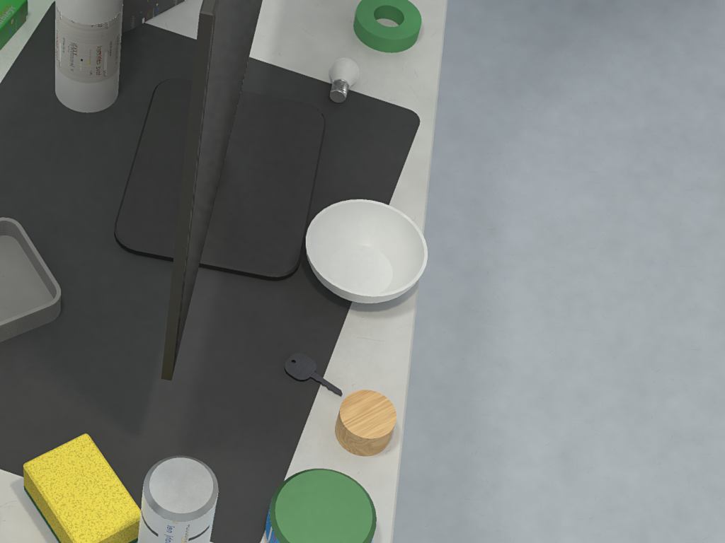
the bulb seen at (343, 78) z distance from camera	1.52 metres
far object point (445, 273) vs point (167, 11)	Point (445, 273)
the sponge seen at (81, 495)/point (310, 158) closer to camera	The sponge seen at (81, 495)
3D distance between point (445, 273) and the bulb seen at (343, 78)	0.80 metres
depth of the cylinder seen at (365, 423)	1.27 metres
